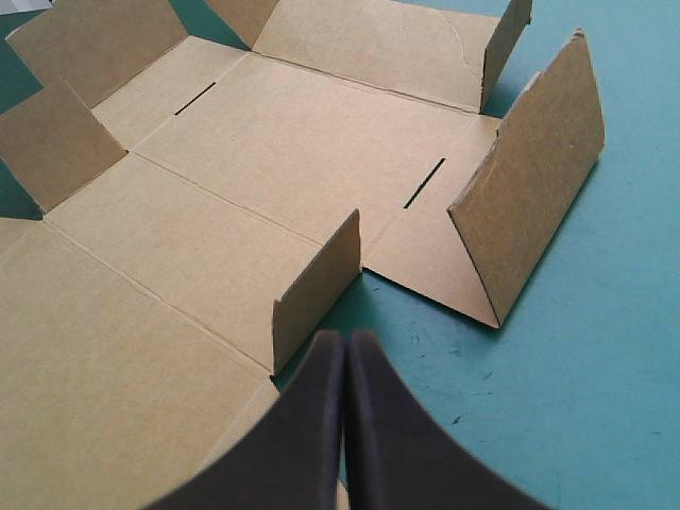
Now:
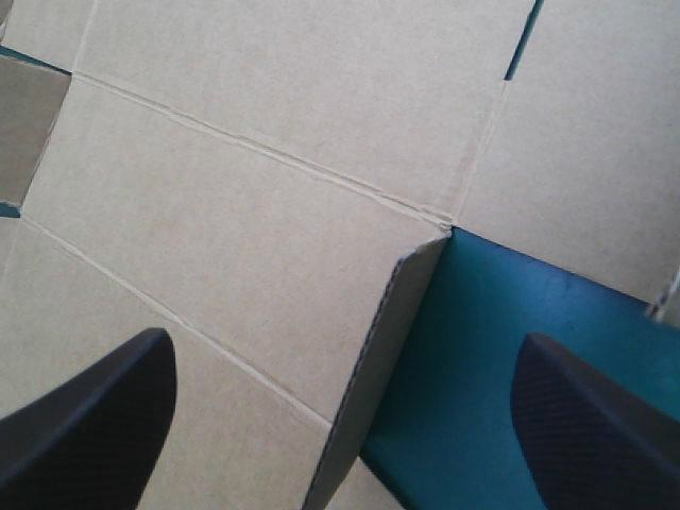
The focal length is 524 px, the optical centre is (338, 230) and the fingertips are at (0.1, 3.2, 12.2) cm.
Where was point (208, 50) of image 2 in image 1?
[237, 162]
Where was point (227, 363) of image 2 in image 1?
[189, 327]
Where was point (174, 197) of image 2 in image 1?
[183, 229]
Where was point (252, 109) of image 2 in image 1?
[256, 195]
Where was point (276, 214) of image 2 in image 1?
[255, 248]
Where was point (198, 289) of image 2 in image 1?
[181, 282]
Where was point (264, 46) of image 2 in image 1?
[274, 168]
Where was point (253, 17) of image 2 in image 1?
[272, 154]
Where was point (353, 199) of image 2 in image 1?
[308, 247]
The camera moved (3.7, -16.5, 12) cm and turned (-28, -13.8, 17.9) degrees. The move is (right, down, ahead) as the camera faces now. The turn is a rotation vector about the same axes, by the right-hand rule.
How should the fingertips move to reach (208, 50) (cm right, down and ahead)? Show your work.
Match in image 1: (237, 162)
Lens distortion: small
Without the rotation = (237, 162) rotated by (28, 13.8, -17.9) degrees = (294, -110)
Shift in y = -110 - 50 = -160 px
Pixels from centre = -110 - 230 = -340 px
Depth = (focal length * move down - pixels from centre * move ahead) / shift = (524 * (-16.5) - (-340) * 12) / (-160) = (-8646 - (-4080)) / (-160) = -4566 / (-160) = 28.5 cm
Right of the camera = (x - centre x) * depth / focal length = (208 - 338) * 28.5 / 524 = -7.1 cm
Down from the camera = (y - centre y) * depth / focal length = (50 - 230) * 28.5 / 524 = -9.8 cm
Offset = (right, down, depth) - fingertips = (-7.1, -9.8, 28.5) - (0.1, 3.2, 12.2) = (-7.2, -13.0, 16.3) cm
If I closed now, would that point be between the fingertips? no
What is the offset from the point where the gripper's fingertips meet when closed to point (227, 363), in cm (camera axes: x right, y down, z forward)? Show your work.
Match in image 1: (189, 327)
Lens distortion: small
Without the rotation = (189, 327) rotated by (28, 13.8, -17.9) degrees = (314, 90)
Shift in y = 90 - 363 = -273 px
Pixels from centre = 90 - 230 = -140 px
Depth = (focal length * move down - pixels from centre * move ahead) / shift = (524 * (-16.5) - (-140) * 12) / (-273) = (-8646 - (-1680)) / (-273) = -6966 / (-273) = 25.5 cm
Right of the camera = (x - centre x) * depth / focal length = (227 - 338) * 25.5 / 524 = -5.4 cm
Down from the camera = (y - centre y) * depth / focal length = (363 - 230) * 25.5 / 524 = 6.5 cm
Offset = (right, down, depth) - fingertips = (-5.4, 6.5, 25.5) - (0.1, 3.2, 12.2) = (-5.5, 3.3, 13.3) cm
If I closed now, would that point be between the fingertips? no
